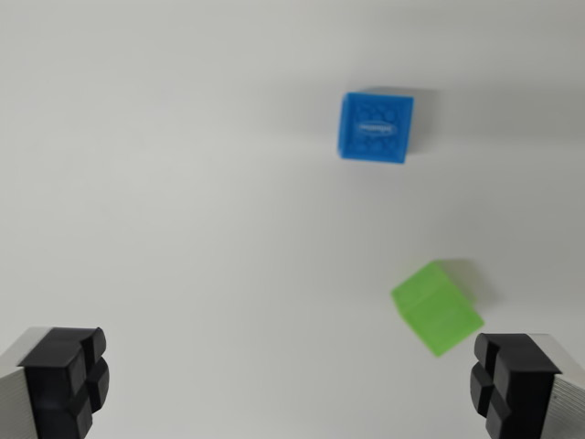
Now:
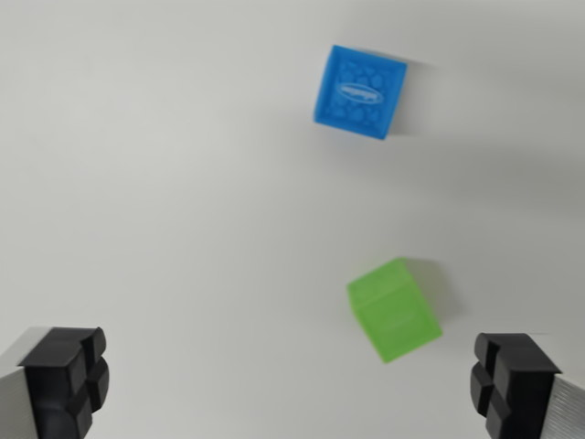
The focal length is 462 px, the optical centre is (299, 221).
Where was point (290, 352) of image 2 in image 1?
[349, 359]
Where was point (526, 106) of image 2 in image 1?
[526, 110]
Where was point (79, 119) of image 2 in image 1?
[140, 186]
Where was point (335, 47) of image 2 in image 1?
[348, 94]
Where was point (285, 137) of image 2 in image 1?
[316, 172]
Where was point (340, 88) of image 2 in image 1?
[359, 126]
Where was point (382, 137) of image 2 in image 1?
[402, 161]
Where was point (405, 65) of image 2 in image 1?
[412, 98]
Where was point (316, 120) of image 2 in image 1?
[342, 156]
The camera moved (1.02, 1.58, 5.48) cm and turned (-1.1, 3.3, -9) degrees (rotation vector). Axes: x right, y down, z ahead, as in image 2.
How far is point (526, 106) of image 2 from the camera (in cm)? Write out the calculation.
Same point in image 1: (526, 110)
Lens distortion: small
Without the rotation = (526, 110) rotated by (1.1, -3.3, 9) degrees = (509, 138)
Disparity in y = 138 - 106 = 32 px
Pixels from centre = 138 - 221 = -83 px
Depth = (focal length × move down - pixels from centre × move ahead) / disparity = (462 × 1.58 - (-83) × 5.48) / 32 = (729.96 - (-454.84)) / 32 = 1184.8 / 32 = 37.0 cm
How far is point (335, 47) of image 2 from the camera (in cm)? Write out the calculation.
Same point in image 1: (348, 94)
Lens distortion: small
Without the rotation = (348, 94) rotated by (1.1, -3.3, 9) degrees = (341, 92)
Disparity in y = 92 - 47 = 45 px
Pixels from centre = 92 - 221 = -129 px
Depth = (focal length × move down - pixels from centre × move ahead) / disparity = (462 × 1.58 - (-129) × 5.48) / 45 = (729.96 - (-706.92)) / 45 = 1436.88 / 45 = 31.9 cm
